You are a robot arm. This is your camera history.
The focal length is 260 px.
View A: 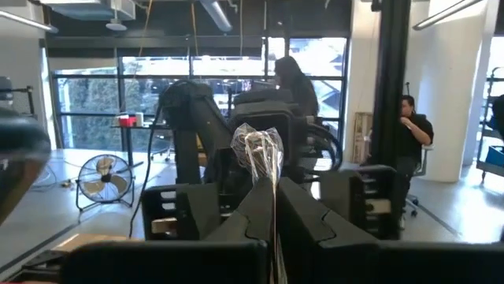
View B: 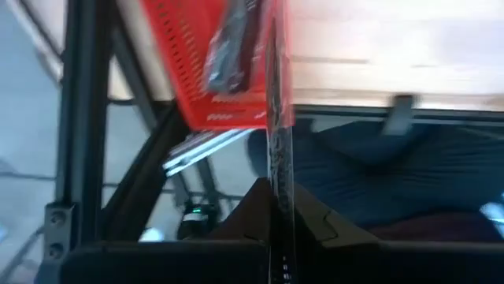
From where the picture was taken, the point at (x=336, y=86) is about 0.30 m away.
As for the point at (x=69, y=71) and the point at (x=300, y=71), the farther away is the point at (x=300, y=71).
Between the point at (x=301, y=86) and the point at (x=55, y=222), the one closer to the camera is the point at (x=55, y=222).
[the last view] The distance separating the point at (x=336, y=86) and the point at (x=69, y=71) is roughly 0.26 m.
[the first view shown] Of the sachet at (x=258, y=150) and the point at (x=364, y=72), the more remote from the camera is the point at (x=364, y=72).
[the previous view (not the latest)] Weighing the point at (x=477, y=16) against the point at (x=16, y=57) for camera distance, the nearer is the point at (x=477, y=16).
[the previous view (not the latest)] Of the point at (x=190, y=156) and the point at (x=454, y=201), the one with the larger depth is the point at (x=454, y=201).
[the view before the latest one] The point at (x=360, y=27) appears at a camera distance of 3.89 m.
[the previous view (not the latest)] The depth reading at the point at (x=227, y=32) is 4.20 m.
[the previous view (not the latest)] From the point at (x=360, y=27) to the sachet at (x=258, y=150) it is 4.49 m.
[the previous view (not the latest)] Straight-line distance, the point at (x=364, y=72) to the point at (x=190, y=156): 4.10 m.
